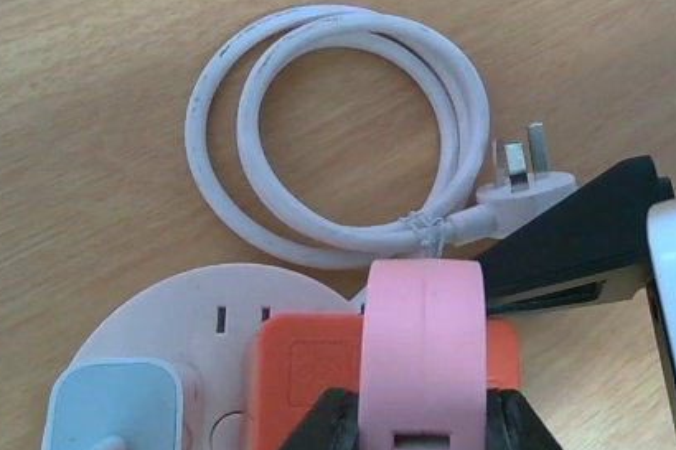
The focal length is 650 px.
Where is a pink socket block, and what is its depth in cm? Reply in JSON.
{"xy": [421, 404], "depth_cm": 8.4}
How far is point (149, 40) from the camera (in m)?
0.234
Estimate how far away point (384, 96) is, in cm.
25.3
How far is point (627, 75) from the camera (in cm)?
28.4
